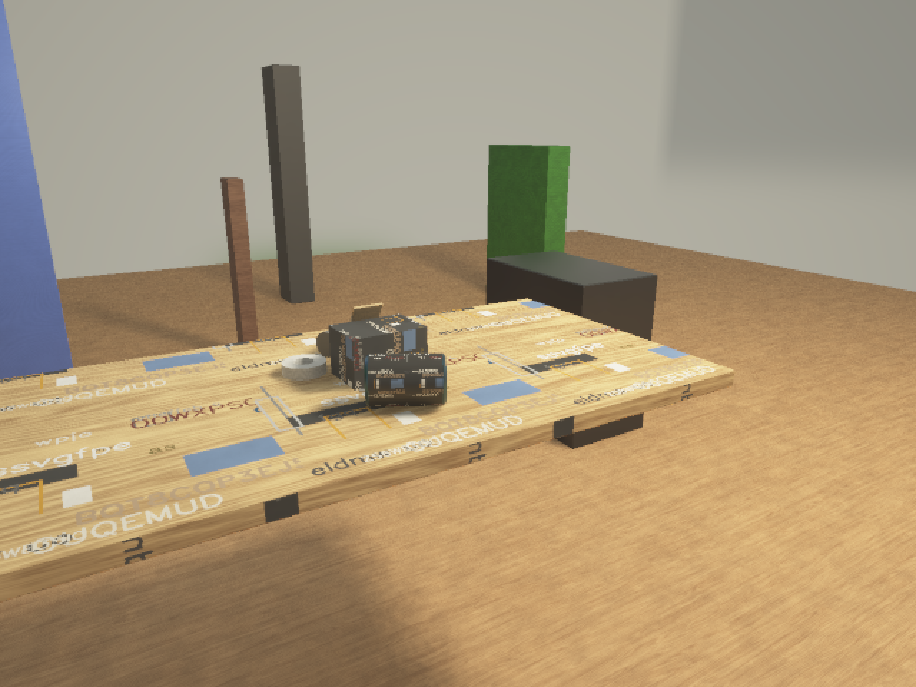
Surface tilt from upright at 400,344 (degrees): 0
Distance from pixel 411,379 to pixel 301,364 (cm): 26.1
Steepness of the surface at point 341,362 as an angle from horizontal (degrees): 90
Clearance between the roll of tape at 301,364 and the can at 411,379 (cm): 11.6
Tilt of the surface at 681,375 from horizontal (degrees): 1
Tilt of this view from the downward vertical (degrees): 72
